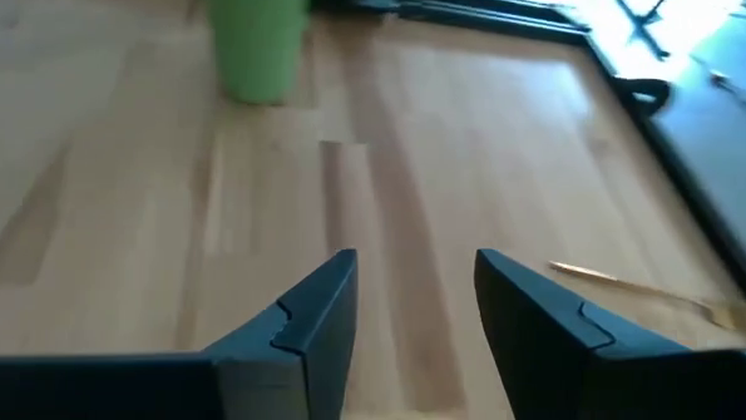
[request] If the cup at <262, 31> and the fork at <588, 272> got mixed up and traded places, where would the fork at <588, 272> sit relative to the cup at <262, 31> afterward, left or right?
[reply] left
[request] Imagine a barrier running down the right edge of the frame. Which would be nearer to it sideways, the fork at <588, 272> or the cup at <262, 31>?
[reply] the fork
